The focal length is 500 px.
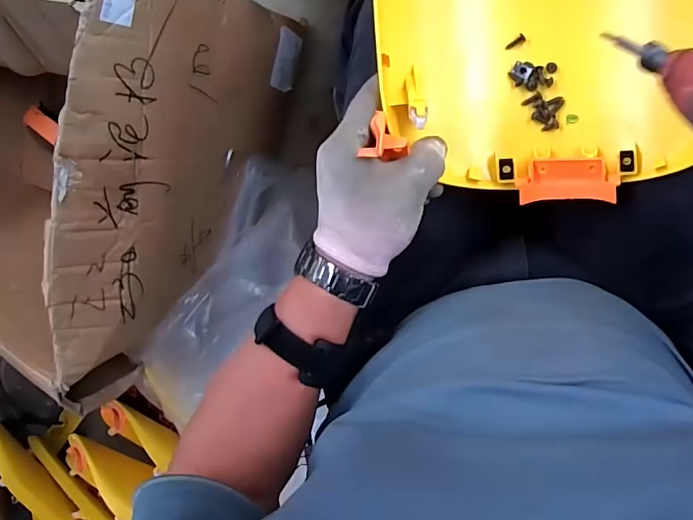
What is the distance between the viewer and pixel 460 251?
15.96 inches

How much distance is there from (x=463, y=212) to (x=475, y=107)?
0.090 meters

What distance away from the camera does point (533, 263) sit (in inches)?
15.05

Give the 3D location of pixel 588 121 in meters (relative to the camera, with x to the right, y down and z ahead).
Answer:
(0.182, -0.107, 0.341)

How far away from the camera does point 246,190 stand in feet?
2.414

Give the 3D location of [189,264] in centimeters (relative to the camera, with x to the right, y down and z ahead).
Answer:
(-22.0, 1.0, 67.3)

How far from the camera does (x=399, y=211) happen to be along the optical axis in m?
0.324

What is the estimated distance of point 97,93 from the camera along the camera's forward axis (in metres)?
0.456

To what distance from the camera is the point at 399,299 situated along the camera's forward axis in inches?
16.22

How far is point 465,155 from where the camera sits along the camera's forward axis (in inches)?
14.40

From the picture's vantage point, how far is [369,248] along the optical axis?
0.332 m

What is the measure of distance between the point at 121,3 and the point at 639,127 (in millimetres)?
505

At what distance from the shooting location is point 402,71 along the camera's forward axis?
1.142 ft

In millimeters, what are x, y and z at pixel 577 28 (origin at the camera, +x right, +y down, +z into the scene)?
(172, -183, 333)
